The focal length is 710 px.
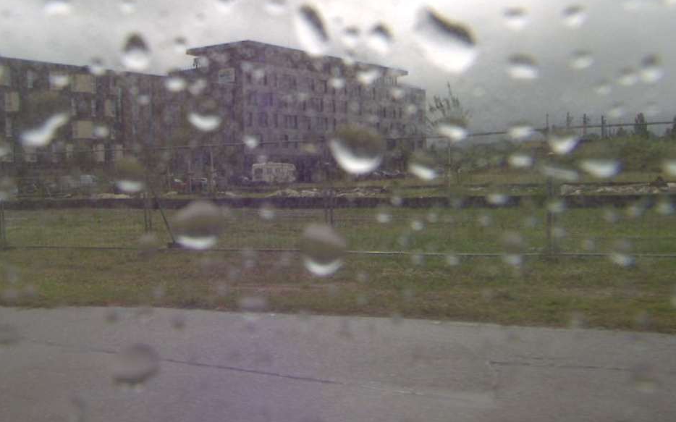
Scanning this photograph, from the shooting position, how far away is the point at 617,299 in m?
7.36

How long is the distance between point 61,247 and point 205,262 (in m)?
4.22

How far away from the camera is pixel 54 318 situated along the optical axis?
719 cm

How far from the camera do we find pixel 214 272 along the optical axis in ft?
34.1

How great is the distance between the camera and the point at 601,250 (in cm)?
1206

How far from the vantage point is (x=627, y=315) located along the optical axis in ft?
21.7

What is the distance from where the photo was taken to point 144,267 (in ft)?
36.2

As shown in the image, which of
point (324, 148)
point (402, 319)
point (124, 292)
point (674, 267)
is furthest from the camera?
point (324, 148)

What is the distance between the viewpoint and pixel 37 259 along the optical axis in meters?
12.3

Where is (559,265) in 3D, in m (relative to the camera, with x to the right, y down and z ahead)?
(3.10, 0.74, 10.54)

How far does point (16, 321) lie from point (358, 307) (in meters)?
3.56

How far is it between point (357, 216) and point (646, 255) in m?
13.8

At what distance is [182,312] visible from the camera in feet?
24.4

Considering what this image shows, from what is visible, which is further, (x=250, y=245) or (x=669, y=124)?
(x=250, y=245)

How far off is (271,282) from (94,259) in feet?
12.9

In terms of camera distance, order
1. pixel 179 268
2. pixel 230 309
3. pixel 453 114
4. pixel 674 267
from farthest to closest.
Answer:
pixel 453 114
pixel 179 268
pixel 674 267
pixel 230 309

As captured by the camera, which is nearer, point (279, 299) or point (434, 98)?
point (279, 299)

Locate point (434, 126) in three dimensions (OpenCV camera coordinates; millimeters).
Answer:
(4871, -4221, 37523)

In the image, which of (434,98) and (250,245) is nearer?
(250,245)

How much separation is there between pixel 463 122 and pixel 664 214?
50.8 feet

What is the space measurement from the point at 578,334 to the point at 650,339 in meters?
0.51

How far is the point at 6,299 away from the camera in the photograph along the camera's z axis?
7.99 metres

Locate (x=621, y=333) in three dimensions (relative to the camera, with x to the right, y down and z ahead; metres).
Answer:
(2.24, 0.94, 6.01)
